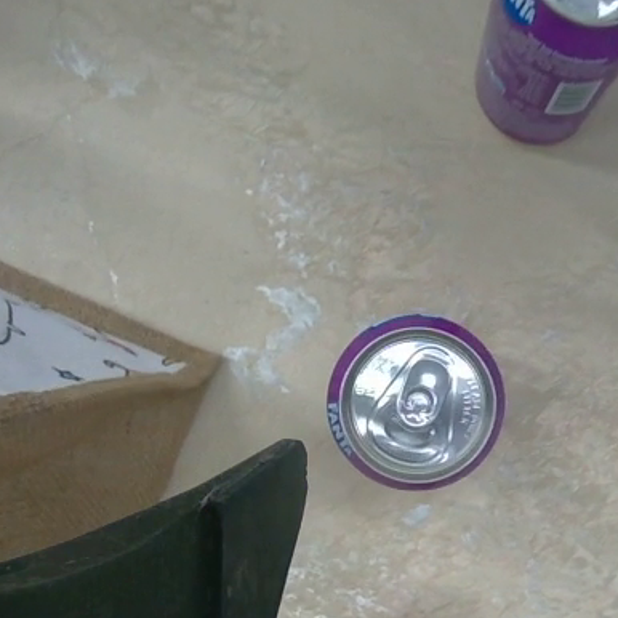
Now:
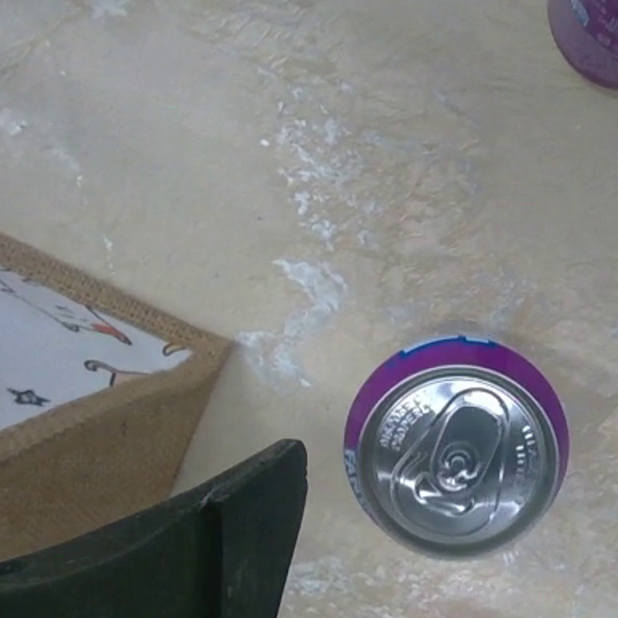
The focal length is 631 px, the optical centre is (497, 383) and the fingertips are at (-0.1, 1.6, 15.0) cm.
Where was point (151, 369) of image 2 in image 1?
[154, 370]
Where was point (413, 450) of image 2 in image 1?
[383, 396]
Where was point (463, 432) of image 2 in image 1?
[421, 380]
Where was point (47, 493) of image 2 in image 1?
[59, 482]
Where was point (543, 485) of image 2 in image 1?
[485, 434]
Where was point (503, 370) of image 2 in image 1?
[453, 333]
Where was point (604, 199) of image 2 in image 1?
[529, 230]
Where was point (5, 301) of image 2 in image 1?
[24, 326]
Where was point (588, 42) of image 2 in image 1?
[506, 107]
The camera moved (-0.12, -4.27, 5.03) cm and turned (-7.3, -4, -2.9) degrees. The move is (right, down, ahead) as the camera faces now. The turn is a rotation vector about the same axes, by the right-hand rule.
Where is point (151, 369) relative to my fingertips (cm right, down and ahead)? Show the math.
In image 1: (154, 370)
Lens distortion: small
With the camera's turn undone = (154, 370) rotated by (7.3, 4, 2.9) degrees = (208, 275)
Disparity in y = 275 - 369 = -94 px
Pixels from centre = 275 - 383 = -108 px
Depth = (focal length * move down - pixels from centre * move ahead) / disparity = (631 * (-4.27) - (-108) * 5.03) / (-94) = (-2694.37 - (-543.24)) / (-94) = -2151.13 / (-94) = 22.9 cm
Right of the camera = (x - centre x) * depth / focal length = (151 - 497) * 22.9 / 631 = -12.6 cm
Down from the camera = (y - centre y) * depth / focal length = (369 - 383) * 22.9 / 631 = -0.5 cm
Offset = (right, down, depth) - fingertips = (-12.6, -0.5, 22.9) - (-0.1, 1.6, 15.0) = (-12.5, -2.1, 7.9) cm
Is that point where the fingertips would close? no
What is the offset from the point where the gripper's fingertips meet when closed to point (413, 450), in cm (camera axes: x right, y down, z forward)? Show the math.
In image 1: (383, 396)
Lens distortion: small
With the camera's turn undone = (383, 396) rotated by (7.3, 4, 2.9) degrees = (429, 311)
Disparity in y = 311 - 450 = -139 px
Pixels from centre = 311 - 383 = -72 px
Depth = (focal length * move down - pixels from centre * move ahead) / disparity = (631 * (-4.27) - (-72) * 5.03) / (-139) = (-2694.37 - (-362.16)) / (-139) = -2332.21 / (-139) = 16.8 cm
Right of the camera = (x - centre x) * depth / focal length = (413 - 497) * 16.8 / 631 = -2.2 cm
Down from the camera = (y - centre y) * depth / focal length = (450 - 383) * 16.8 / 631 = 1.8 cm
Offset = (right, down, depth) - fingertips = (-2.2, 1.8, 16.8) - (-0.1, 1.6, 15.0) = (-2.1, 0.2, 1.8) cm
Is that point where the fingertips would close? maybe
